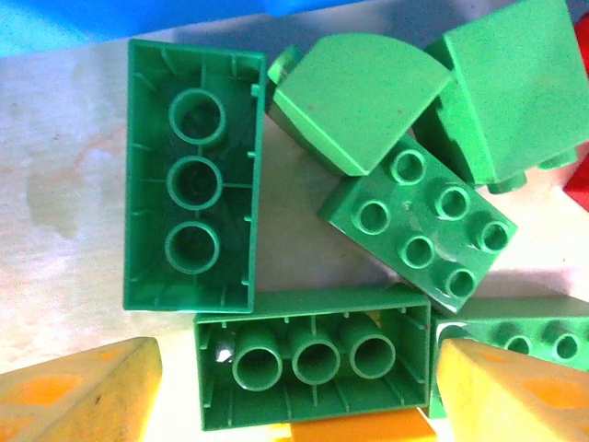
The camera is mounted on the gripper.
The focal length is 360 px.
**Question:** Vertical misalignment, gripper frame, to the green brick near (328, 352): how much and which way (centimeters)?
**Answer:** down: 1.1

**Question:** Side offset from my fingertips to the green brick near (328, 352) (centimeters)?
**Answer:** right: 0.8

